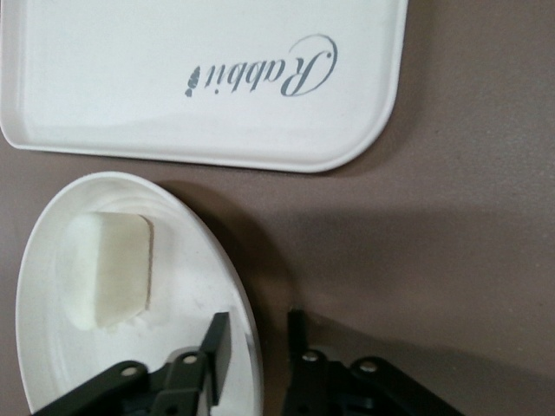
[INFO] finger alignment to the plate at [195, 283]: 0.035m left / 0.017m up.
[INFO] the plate at [195, 283] forward offset from the jaw tips along the approach axis: 0.021m.
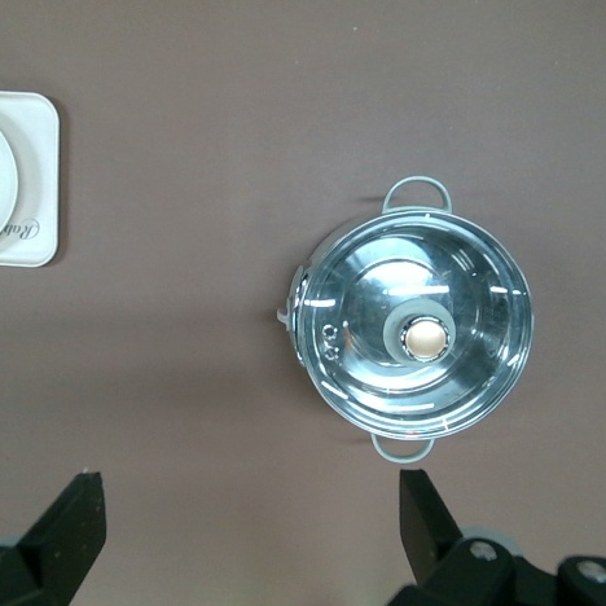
[INFO] finger alignment to the pot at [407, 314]: 0.131m right / 0.006m up.
[INFO] the pot forward offset from the jaw tips along the approach axis: 0.322m.
